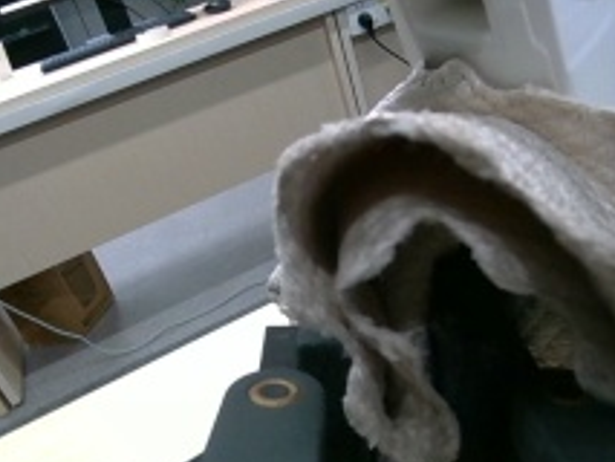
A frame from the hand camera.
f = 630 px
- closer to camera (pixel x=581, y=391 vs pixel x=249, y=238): Pixel x=581, y=391
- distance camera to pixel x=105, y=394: 52 centimetres
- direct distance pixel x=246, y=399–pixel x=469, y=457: 3 centimetres
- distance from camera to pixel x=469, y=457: 8 centimetres
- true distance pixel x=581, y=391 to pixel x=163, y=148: 163 centimetres
